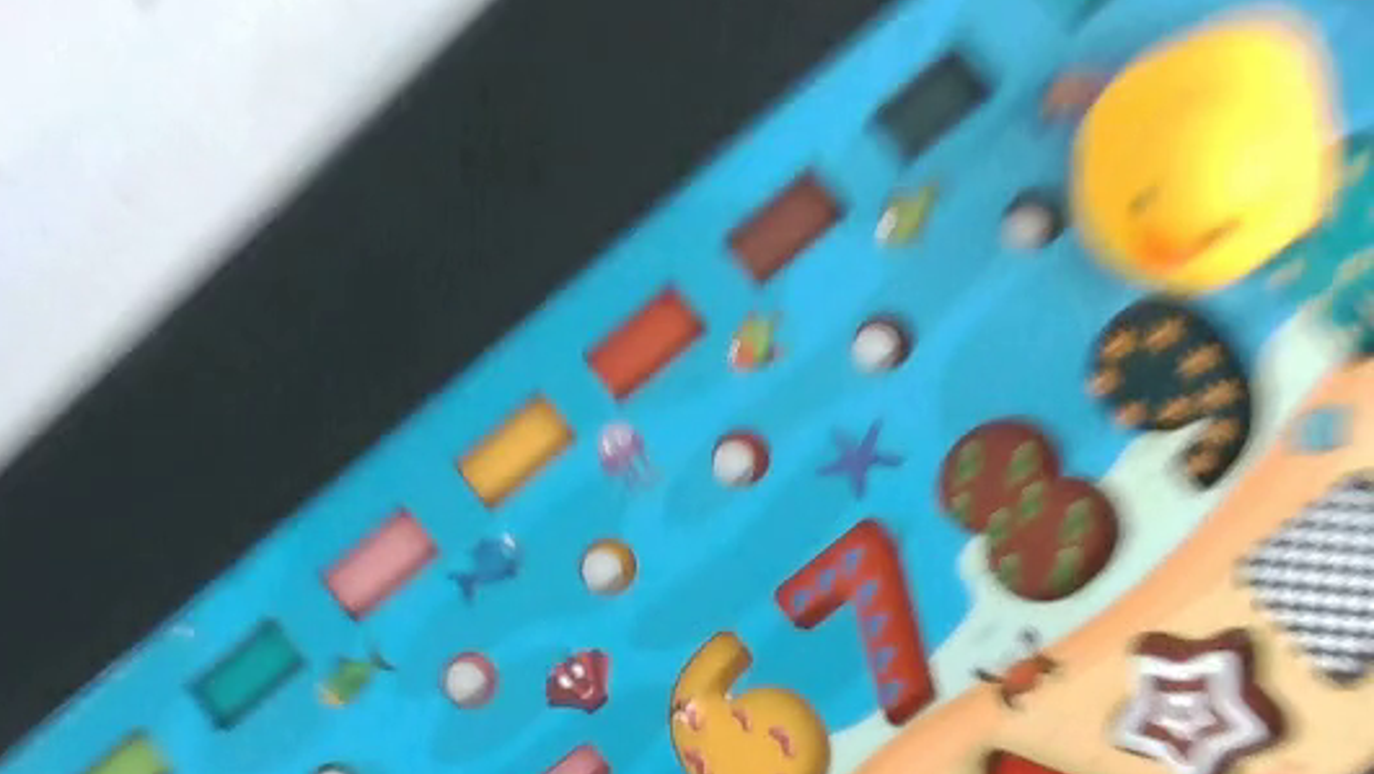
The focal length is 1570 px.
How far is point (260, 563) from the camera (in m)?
0.36
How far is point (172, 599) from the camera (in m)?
0.36
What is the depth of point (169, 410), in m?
0.37
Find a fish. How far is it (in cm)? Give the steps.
Pixel: (498, 557)
Edge pixels: (453, 581), (517, 549)
Size in the image = √((517 - 453)² + (581 - 549)²) = 72 px
Physical size ≈ 1.6 cm
Depth = focal length · physical size / size in the image = 1570 · 1.6 / 72 = 34.9 cm
